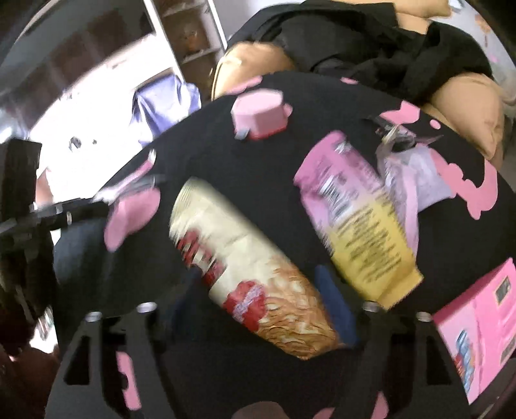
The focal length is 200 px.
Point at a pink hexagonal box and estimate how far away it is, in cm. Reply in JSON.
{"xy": [261, 113], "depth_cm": 19.4}
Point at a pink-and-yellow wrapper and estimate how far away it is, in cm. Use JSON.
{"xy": [358, 219], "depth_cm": 11.1}
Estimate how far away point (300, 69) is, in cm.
40.0
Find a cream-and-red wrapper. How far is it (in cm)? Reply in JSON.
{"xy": [255, 274], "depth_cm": 10.5}
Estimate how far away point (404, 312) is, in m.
0.098
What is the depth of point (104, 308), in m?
0.136
